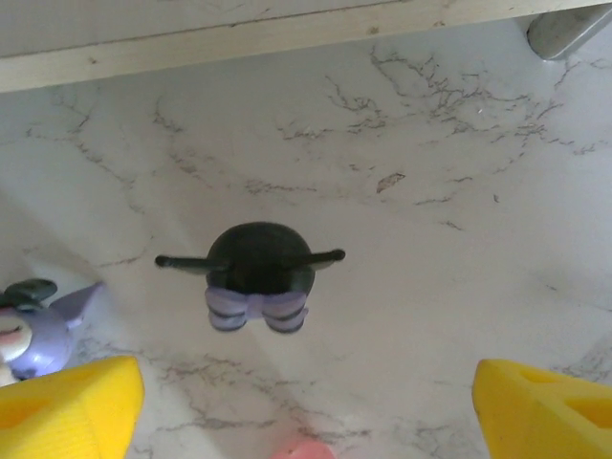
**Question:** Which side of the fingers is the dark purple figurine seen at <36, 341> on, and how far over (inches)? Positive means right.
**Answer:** -3.6

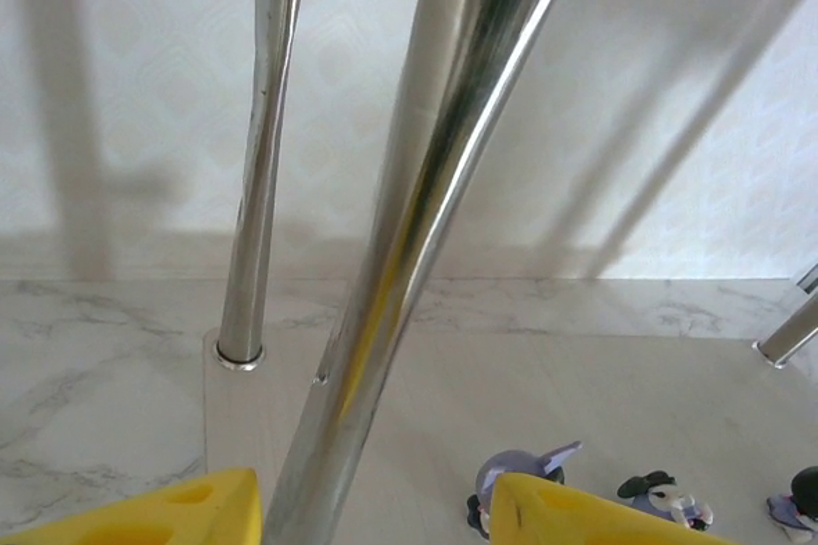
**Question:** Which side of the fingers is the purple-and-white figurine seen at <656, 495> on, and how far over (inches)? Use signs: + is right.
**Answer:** +5.9

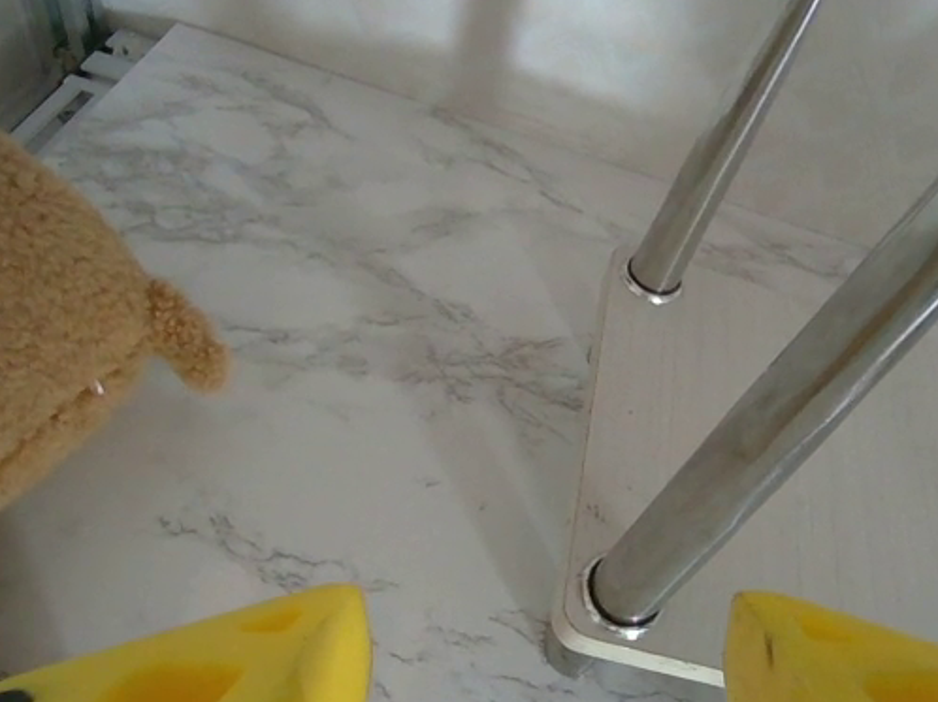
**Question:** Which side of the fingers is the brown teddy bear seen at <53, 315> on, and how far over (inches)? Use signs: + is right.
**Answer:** -6.4

